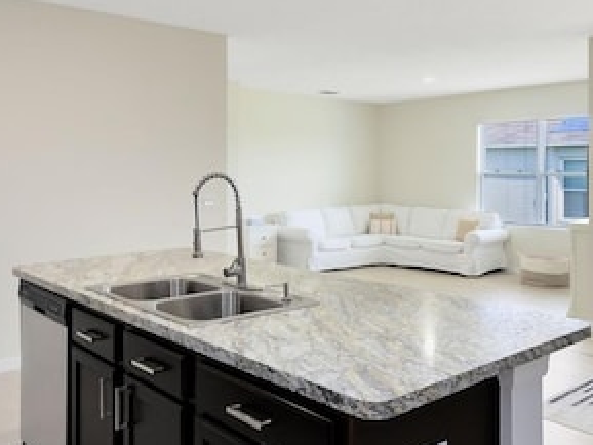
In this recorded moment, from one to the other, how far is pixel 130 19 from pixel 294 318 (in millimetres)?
3473

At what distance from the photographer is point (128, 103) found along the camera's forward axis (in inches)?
183

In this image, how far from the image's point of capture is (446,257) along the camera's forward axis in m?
8.30

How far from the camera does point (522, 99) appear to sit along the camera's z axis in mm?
8335

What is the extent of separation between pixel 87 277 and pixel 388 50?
4134mm

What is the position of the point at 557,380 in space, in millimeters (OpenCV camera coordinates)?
(1689, 1010, 4186)

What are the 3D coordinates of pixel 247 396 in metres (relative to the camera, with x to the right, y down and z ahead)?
(-0.13, 0.44, 1.63)

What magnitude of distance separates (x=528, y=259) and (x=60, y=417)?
6.44 meters

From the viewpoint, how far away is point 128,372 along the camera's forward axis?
2108 mm

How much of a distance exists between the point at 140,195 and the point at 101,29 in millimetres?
1299

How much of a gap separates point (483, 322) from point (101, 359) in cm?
133

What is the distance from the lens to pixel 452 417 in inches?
63.8

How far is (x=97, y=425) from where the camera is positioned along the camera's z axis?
231cm

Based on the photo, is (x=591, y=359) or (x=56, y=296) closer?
(x=56, y=296)

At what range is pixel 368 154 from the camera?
33.4ft

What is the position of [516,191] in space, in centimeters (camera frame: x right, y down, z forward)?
(305, -46, 872)

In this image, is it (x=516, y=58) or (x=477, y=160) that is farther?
(x=477, y=160)

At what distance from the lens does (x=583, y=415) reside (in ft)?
11.9

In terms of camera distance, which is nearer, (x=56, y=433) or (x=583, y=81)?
(x=56, y=433)

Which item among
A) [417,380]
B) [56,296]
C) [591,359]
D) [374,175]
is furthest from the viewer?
[374,175]

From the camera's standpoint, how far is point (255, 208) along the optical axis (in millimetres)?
8707

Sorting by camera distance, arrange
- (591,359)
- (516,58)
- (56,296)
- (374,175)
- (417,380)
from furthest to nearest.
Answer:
(374,175), (516,58), (591,359), (56,296), (417,380)

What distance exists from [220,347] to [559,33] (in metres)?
4.67
